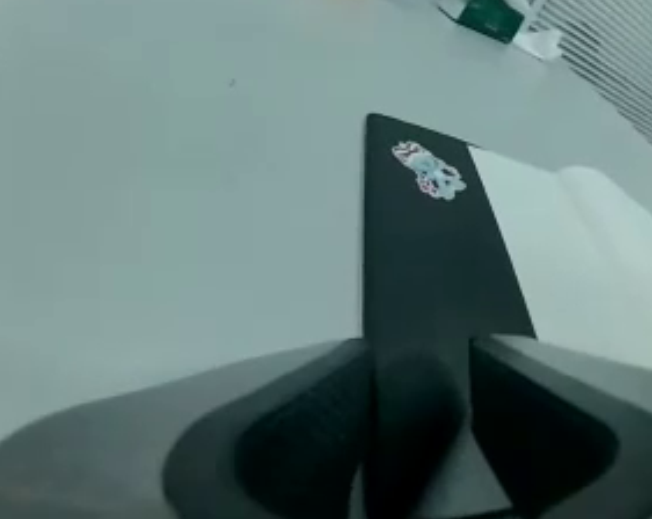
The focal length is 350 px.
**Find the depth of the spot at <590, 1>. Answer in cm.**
Somewhere near 57.0cm.

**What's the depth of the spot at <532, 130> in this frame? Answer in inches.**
Approximately 11.4in.

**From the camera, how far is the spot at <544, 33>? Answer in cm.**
Depth: 56.0cm.

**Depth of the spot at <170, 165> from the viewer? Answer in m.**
0.144m from the camera.

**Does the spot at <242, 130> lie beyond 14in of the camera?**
No

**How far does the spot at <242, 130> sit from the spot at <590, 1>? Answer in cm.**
roughly 101.5cm

